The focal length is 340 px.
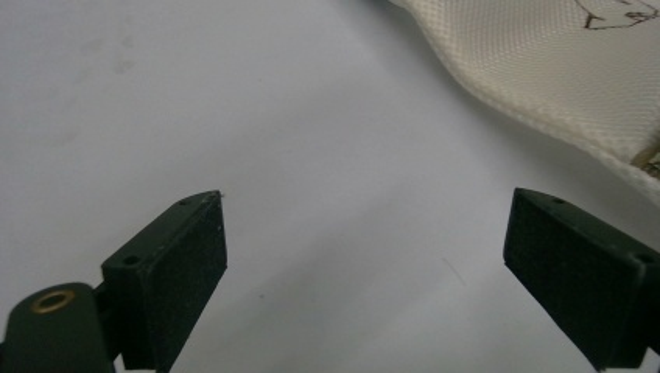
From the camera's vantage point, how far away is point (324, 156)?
0.171 m

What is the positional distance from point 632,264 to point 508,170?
0.118 metres

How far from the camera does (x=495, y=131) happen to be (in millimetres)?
182

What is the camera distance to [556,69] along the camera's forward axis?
194mm

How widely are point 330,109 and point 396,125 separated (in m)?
0.037

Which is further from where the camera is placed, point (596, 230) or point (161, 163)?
point (161, 163)

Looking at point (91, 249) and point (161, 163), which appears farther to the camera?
point (161, 163)

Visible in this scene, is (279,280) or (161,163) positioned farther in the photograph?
(161,163)

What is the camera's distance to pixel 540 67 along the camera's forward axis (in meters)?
0.195

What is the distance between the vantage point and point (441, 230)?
152 millimetres

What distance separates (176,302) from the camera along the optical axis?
0.067 m

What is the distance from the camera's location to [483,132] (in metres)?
0.181

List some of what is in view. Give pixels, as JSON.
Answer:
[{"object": "cream mesh laundry bag", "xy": [559, 70]}]

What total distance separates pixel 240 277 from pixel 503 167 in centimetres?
13.7

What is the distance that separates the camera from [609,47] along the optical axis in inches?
8.07

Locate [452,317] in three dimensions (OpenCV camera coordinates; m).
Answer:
(0.048, 0.052, 0.134)

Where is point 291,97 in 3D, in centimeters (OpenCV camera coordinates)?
(-2.2, -5.1, 19.1)

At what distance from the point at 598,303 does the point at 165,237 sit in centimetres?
8.6
